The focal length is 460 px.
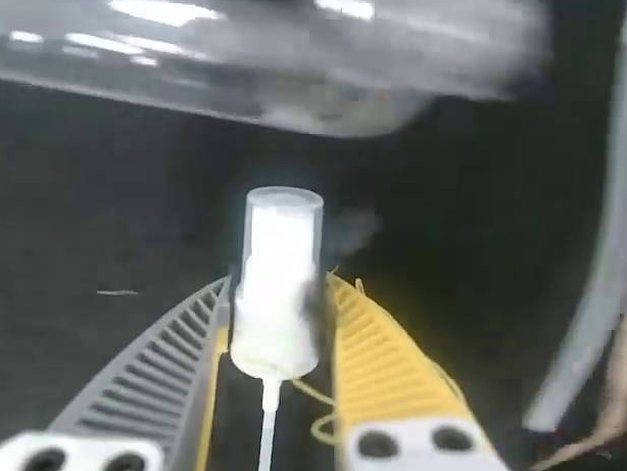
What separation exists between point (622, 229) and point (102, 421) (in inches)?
5.45

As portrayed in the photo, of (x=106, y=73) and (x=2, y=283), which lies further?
(x=2, y=283)

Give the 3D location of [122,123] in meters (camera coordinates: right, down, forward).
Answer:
(-0.048, -0.028, 0.115)

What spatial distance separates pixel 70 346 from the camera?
0.14m

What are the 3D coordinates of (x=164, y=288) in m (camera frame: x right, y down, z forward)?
(-0.044, 0.016, 0.136)

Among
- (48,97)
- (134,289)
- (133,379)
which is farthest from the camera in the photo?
(134,289)

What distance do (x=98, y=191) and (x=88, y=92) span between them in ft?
0.08

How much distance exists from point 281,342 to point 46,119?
0.08 metres

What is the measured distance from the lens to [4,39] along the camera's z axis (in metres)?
0.10

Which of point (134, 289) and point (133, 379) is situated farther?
point (134, 289)

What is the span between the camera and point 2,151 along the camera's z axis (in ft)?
0.38

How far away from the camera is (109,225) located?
126 millimetres

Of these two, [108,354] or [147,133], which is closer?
[147,133]

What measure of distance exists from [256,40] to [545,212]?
9.1 cm

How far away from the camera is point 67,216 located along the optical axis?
0.405 ft

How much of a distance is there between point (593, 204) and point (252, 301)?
0.319 ft

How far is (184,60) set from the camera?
106 mm

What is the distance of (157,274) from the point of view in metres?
0.13

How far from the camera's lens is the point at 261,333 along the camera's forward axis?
0.388ft

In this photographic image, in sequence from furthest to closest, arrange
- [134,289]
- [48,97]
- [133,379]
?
[134,289]
[48,97]
[133,379]

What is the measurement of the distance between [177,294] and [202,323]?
3.3cm

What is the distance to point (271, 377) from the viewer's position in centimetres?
12.0

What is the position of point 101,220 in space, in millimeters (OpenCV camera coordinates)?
(-58, -4, 125)
